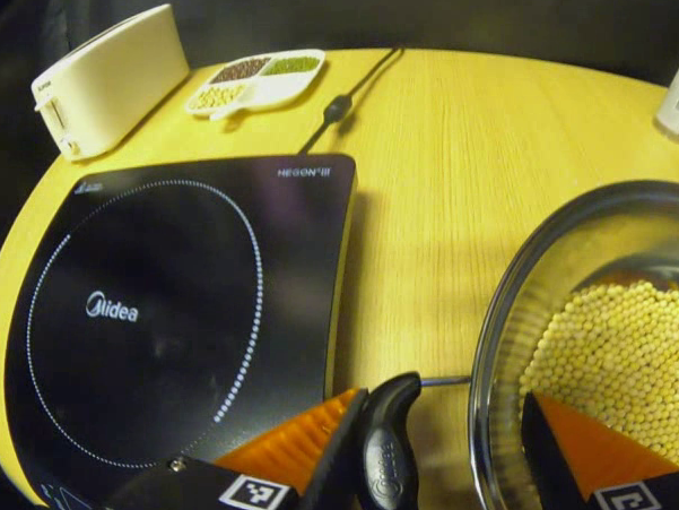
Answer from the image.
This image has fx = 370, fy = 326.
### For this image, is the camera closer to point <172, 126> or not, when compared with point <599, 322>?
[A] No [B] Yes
A

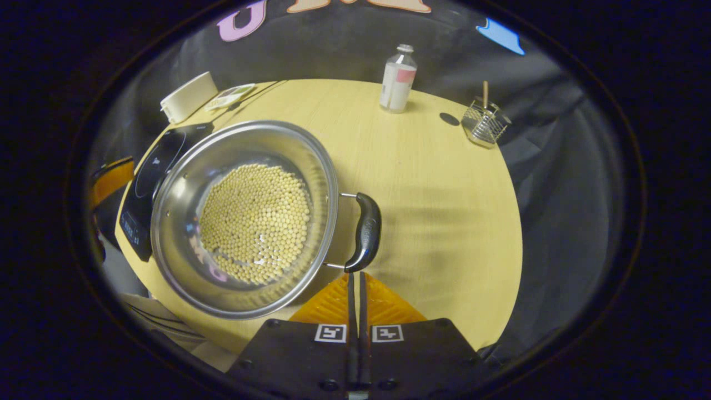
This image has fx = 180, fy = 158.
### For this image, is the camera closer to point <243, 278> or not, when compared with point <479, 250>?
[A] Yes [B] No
A

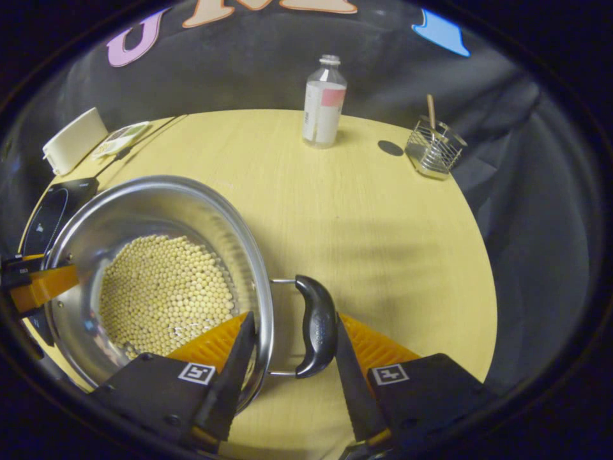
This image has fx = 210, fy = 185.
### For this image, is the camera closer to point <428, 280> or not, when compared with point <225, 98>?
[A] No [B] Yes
B

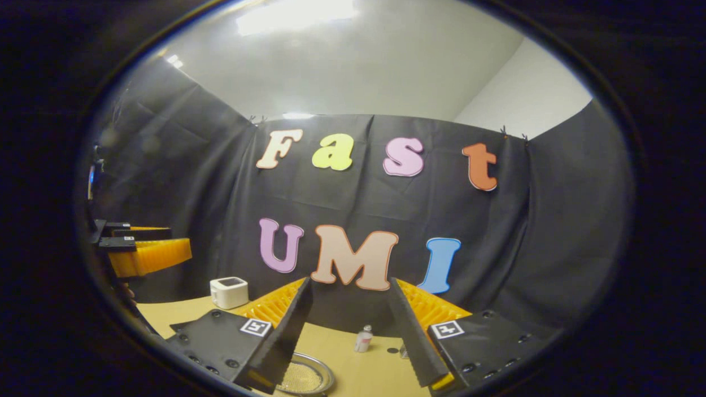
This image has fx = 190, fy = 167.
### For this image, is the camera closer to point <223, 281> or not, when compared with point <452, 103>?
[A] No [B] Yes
B

